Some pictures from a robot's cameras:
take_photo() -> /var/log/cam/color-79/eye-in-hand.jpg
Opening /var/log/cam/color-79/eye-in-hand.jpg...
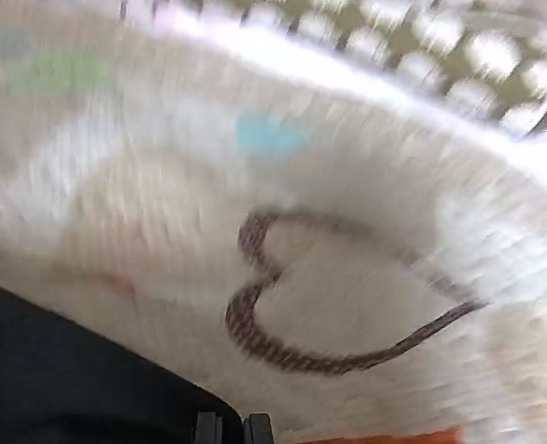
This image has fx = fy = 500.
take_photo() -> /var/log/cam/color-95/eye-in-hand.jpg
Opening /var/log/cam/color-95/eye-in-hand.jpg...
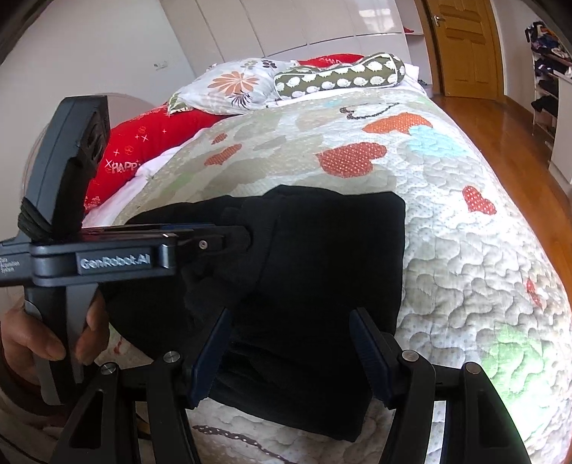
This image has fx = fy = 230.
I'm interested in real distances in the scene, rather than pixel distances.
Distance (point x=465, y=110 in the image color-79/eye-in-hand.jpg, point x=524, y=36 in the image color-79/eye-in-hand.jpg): 9 cm.
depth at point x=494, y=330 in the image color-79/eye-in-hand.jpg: 24 cm.
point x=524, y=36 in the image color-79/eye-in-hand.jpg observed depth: 37 cm.
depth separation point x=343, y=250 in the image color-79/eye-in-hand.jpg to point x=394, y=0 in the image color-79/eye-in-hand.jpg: 16 cm.
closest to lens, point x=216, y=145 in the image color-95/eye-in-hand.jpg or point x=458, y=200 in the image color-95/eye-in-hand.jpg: Point x=458, y=200 in the image color-95/eye-in-hand.jpg.
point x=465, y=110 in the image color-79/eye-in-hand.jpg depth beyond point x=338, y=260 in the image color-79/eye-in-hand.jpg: 16 cm.
